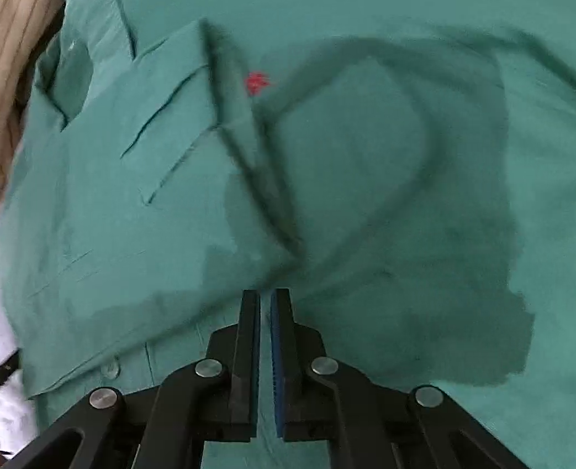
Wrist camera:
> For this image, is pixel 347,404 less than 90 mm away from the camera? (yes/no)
Yes
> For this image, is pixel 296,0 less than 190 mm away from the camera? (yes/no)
Yes
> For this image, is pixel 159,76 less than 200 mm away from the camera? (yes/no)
Yes
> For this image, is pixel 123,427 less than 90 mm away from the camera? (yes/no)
Yes
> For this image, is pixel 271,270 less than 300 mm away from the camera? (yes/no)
Yes
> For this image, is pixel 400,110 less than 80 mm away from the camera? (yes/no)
No
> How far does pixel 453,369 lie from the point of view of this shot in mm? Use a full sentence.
In camera coordinates, pixel 453,369 has a depth of 98 mm.
